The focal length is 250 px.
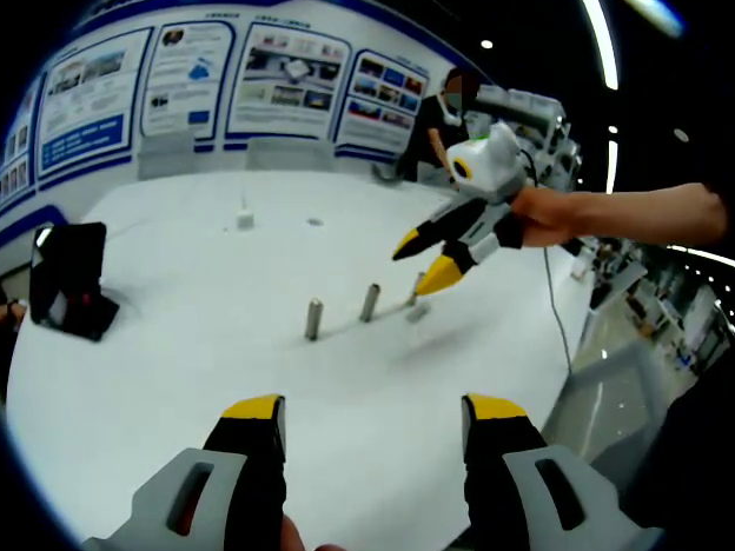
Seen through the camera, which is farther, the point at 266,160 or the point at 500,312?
the point at 266,160

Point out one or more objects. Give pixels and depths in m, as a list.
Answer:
- pins [315,319]: 0.266 m

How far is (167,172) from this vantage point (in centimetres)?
120.0

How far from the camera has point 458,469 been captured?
17.8 cm

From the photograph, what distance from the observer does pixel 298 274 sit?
1.267 ft

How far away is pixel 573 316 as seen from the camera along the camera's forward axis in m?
0.516

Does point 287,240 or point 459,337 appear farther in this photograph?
point 287,240

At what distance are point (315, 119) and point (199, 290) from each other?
211.5 centimetres

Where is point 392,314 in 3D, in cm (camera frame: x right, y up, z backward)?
(3.7, -5.7, -36.1)

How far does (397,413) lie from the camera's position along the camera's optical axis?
0.227 meters

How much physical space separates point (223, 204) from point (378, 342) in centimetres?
53.2

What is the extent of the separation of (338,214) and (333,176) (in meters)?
0.527

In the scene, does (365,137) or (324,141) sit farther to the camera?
(365,137)

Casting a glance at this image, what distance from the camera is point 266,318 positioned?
0.294 meters

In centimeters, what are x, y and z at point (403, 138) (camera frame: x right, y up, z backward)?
(39.7, 153.4, -247.8)

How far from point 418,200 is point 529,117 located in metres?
1.969

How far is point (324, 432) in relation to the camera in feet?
0.635

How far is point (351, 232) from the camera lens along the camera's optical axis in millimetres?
569
